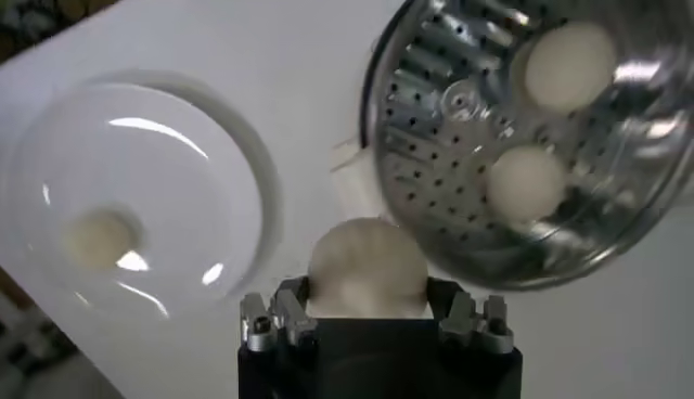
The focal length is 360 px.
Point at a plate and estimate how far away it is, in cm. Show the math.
Position in the image: (124, 151)
Edges: (27, 131), (245, 275)
Size in pixels = √((245 - 27)² + (275 - 131)²) = 261 px
True size ≈ 32.1 cm
Depth = focal length · true size / size in pixels = 360 · 32.1 / 261 = 44.3 cm
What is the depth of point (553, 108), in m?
0.336
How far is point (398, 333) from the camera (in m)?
0.156
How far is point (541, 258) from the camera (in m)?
0.359
